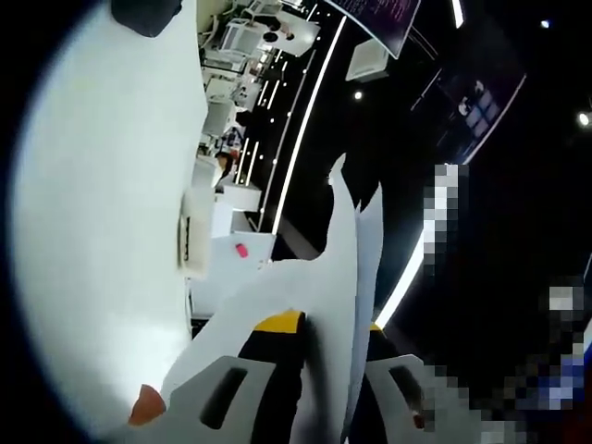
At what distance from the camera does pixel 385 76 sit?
2.163 m

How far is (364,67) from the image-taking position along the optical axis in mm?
2145
